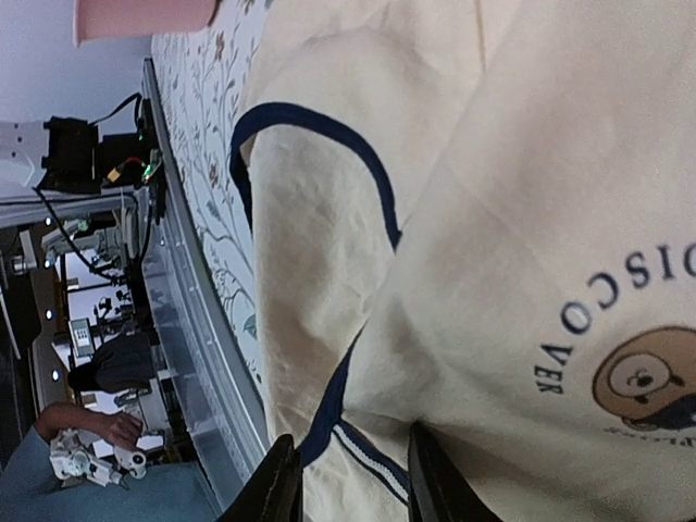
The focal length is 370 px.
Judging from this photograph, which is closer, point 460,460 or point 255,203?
point 460,460

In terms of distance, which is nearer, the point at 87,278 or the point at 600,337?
the point at 600,337

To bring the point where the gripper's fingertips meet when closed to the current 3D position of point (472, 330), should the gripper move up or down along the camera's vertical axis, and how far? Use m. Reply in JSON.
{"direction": "up", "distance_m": 0.040}

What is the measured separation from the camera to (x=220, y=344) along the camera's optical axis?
0.26 metres

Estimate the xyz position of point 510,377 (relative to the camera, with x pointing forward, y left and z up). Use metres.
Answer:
(0.059, -0.028, -0.021)

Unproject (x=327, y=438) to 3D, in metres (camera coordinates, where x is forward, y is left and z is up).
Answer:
(0.118, 0.008, -0.062)

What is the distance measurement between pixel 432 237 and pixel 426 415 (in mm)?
49

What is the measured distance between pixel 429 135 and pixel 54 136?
1.405ft

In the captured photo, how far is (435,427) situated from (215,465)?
1.568 feet

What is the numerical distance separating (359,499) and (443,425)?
0.07m

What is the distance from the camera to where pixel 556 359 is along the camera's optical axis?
0.05 metres

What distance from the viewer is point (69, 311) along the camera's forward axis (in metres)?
2.95

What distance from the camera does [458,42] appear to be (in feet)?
0.21

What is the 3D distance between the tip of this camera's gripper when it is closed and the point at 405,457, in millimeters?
16

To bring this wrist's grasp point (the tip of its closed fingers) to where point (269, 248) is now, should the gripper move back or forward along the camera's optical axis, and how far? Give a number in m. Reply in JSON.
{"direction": "forward", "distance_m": 0.026}

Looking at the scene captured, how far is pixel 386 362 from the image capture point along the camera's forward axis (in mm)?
79

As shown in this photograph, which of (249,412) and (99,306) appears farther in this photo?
(99,306)

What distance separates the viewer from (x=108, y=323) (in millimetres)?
3011

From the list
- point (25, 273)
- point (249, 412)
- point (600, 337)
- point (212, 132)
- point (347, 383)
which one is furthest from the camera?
point (25, 273)

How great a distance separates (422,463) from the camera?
3.03 inches

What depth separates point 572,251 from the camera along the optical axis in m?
0.04

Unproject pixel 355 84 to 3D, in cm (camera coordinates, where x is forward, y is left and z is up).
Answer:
(8.5, -0.1, 4.3)

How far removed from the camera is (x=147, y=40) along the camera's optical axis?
0.48 m

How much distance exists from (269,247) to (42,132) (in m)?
0.38

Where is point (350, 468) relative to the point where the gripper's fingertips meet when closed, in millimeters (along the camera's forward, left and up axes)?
(28, 1, -24)

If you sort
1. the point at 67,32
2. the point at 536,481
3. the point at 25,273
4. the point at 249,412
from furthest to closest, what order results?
the point at 25,273, the point at 67,32, the point at 249,412, the point at 536,481

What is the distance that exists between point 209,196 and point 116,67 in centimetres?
48.8
